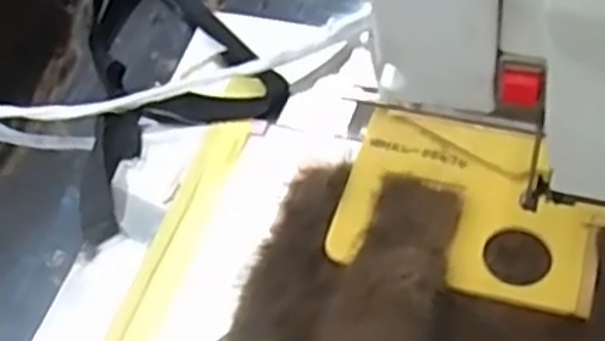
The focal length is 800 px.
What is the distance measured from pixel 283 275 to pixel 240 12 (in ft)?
0.642

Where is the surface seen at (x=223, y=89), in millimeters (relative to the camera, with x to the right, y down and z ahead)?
(-45, -46, 465)

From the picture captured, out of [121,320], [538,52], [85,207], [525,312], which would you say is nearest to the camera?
[538,52]

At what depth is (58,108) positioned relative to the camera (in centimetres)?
47.6

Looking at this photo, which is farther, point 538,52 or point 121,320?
point 121,320

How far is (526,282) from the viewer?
37.0 centimetres

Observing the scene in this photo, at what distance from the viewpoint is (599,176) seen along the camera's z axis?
29.8 cm

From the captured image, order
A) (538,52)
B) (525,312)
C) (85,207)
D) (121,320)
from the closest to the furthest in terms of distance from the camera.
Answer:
1. (538,52)
2. (525,312)
3. (121,320)
4. (85,207)

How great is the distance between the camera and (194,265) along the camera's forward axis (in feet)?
1.354

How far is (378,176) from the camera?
0.408m

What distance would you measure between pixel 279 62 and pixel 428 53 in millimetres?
206

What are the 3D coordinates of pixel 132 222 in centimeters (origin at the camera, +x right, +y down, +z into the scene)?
(-8.9, 2.7, 43.2)

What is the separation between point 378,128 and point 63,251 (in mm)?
176

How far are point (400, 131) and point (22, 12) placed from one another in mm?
282

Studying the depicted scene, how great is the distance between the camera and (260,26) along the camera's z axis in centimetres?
50.1

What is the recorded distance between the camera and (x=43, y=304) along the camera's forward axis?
0.415 m

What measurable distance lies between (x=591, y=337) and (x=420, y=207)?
0.098 meters

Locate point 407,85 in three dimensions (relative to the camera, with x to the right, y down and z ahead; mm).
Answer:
(39, -31, 295)

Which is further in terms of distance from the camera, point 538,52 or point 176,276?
point 176,276

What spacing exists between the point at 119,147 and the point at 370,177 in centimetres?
14.6

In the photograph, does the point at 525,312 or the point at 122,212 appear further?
the point at 122,212

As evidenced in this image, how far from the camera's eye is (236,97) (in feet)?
1.528

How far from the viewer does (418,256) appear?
14.13 inches
